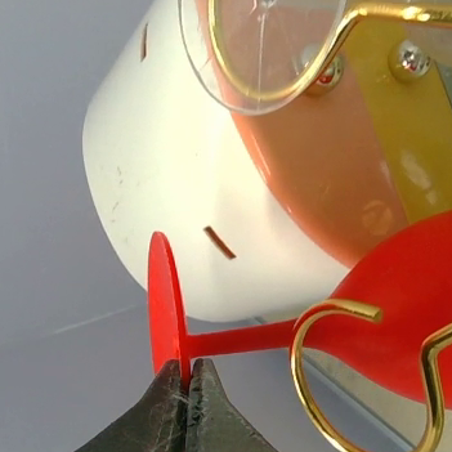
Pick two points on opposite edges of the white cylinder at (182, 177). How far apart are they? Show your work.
Physical size ≈ 18.0 cm
Edges: (116, 63), (262, 314)
Size in the image = √((262 - 116)² + (314 - 63)²) = 290 px
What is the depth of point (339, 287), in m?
0.180
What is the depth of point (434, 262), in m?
0.163
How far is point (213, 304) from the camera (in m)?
0.335
